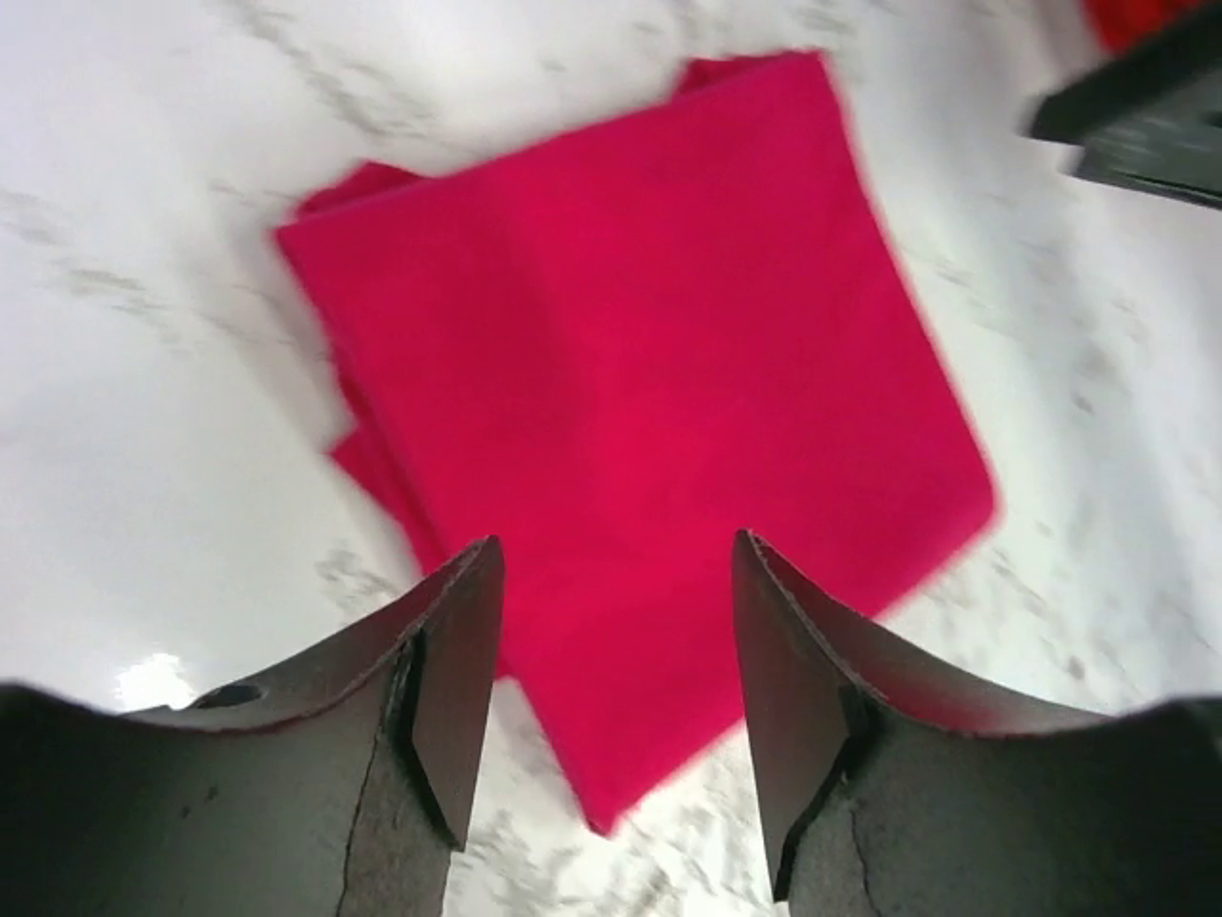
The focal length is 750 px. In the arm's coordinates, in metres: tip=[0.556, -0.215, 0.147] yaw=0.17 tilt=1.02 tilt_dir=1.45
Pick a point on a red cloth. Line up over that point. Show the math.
Red cloth: at (631, 342)
Going straight down, the gripper lands at: (463, 538)
Gap right in the picture ≈ 0.054 m
Gap up in the picture ≈ 0.071 m
Picture right, in the arm's axes = (cos(yaw), sin(yaw)) = (cos(0.17), sin(0.17)) = (0.986, 0.169)
Picture up, in the arm's axes = (-sin(yaw), cos(yaw)) = (-0.169, 0.986)
Move = gap right × picture right + gap up × picture up = 0.054 × (0.986, 0.169) + 0.071 × (-0.169, 0.986) = (0.041, 0.079) m
Target = tip + move = (0.556, -0.215) + (0.041, 0.079) = (0.597, -0.136) m
Length of the move = √(0.041² + 0.079²) = 0.089 m
Already lined up (within 0.02 m)? 0.089 ≥ 0.02, so no
